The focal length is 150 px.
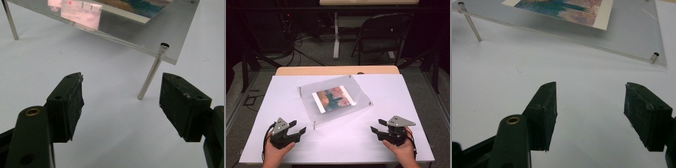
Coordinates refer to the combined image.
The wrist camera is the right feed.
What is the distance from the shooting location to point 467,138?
173 millimetres

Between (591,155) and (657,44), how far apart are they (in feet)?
0.70

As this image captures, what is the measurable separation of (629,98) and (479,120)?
17.1 cm

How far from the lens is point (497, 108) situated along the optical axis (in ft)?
0.64

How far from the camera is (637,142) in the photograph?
0.14 metres

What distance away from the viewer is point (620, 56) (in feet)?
0.76

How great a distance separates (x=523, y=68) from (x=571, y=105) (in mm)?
103

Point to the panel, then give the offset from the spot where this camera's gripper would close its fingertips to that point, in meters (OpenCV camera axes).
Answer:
(635, 31), offset (0.115, -0.104, 0.162)

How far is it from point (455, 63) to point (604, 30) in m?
0.26

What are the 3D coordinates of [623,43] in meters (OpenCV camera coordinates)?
(0.104, -0.071, 0.254)

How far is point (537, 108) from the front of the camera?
71mm

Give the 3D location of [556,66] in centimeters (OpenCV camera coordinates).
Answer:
(-1.0, -2.6, 23.3)

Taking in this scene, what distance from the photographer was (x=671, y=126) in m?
0.07

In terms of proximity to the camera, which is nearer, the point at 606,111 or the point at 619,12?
the point at 606,111

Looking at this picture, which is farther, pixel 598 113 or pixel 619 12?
pixel 619 12

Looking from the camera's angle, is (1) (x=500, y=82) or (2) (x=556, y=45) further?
(2) (x=556, y=45)

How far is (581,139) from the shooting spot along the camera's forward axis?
0.16m

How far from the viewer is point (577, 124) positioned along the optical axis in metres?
0.17
